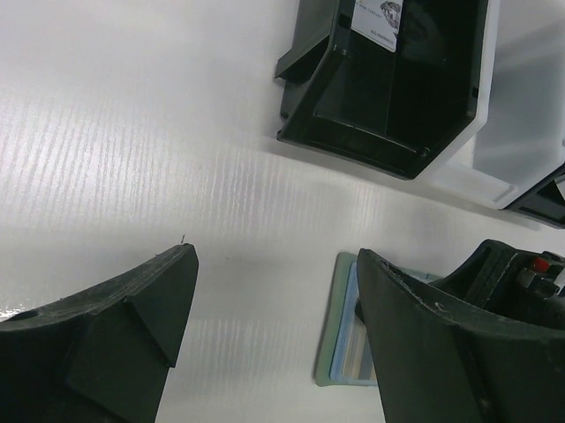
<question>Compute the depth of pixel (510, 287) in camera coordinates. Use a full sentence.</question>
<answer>The camera is separated from pixel (510, 287) by 18 cm.</answer>
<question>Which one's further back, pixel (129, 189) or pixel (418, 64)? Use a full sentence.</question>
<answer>Between pixel (129, 189) and pixel (418, 64), the one lying at greater depth is pixel (418, 64).</answer>
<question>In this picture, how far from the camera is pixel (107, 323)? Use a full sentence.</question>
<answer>Measured from the camera, pixel (107, 323) is 8 cm away.</answer>
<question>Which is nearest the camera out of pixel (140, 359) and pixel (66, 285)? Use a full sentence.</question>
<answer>Weighing pixel (140, 359) against pixel (66, 285) for camera distance, the nearer is pixel (140, 359).</answer>
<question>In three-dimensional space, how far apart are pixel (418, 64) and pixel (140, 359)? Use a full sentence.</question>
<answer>Measured in 3D, the distance from pixel (418, 64) to pixel (140, 359) is 29 cm.</answer>
